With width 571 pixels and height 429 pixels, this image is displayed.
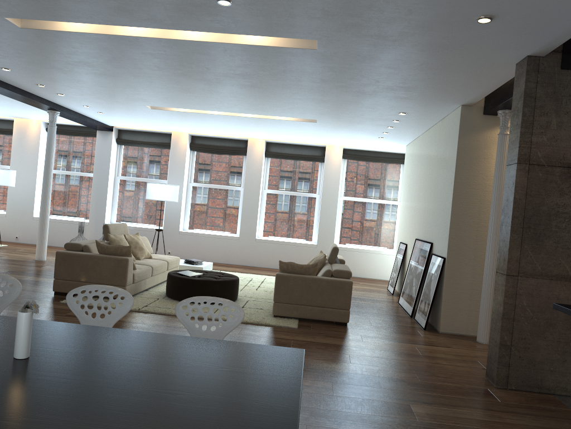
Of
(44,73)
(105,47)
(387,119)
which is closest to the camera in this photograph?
(105,47)

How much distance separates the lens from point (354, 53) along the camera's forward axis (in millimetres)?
4809

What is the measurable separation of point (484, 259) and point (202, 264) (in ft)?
17.7

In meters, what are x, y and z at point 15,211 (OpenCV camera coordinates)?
(-6.57, -0.07, 12.04)

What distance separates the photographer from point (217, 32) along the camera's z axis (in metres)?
4.57

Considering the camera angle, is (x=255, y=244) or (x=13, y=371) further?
(x=255, y=244)

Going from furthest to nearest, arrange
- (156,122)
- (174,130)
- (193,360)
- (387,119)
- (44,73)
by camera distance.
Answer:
1. (174,130)
2. (156,122)
3. (387,119)
4. (44,73)
5. (193,360)

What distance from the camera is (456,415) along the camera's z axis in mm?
3722

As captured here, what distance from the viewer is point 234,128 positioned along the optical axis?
10237 mm

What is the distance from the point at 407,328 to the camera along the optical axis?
6.57 meters

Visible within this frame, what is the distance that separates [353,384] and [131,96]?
5854 millimetres

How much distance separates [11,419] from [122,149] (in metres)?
11.5

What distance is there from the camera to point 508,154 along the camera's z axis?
4665 millimetres

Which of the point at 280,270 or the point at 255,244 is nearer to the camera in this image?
the point at 280,270

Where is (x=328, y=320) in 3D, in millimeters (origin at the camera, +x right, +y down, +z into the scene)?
(556, 1368, 6366)

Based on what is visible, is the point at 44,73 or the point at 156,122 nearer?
the point at 44,73

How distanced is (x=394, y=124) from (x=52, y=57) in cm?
515

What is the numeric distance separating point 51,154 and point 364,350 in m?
7.32

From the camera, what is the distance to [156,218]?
12.2m

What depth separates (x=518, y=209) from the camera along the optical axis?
14.5 ft

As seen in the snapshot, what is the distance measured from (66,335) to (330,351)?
10.8 ft

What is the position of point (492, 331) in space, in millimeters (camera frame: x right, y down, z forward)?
(1945, 1097, 4643)

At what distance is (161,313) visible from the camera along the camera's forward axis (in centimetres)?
609
